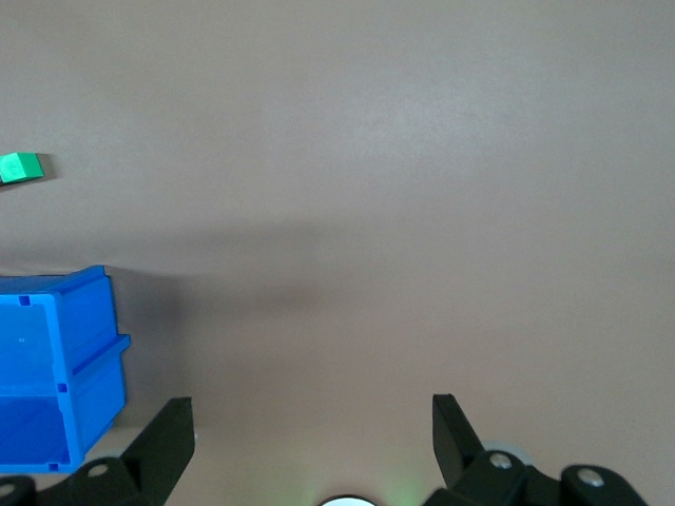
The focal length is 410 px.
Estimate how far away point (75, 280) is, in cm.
56.5
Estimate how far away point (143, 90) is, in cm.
57.2
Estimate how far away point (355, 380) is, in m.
0.66
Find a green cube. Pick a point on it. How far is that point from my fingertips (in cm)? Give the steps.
Where the fingertips would meet: at (313, 403), depth ≈ 16.4 cm
Green cube: at (19, 168), depth ≈ 56.4 cm
Ahead = object depth - fingertip depth = 56.4 - 16.4 = 40.0 cm
Right of the fingertips ≈ -43.6 cm
Down from the fingertips ≈ -18.1 cm
Distance = √(ahead² + right² + down²) = √(40.0² + (-43.6)² + (-18.1)²) = 61.9 cm
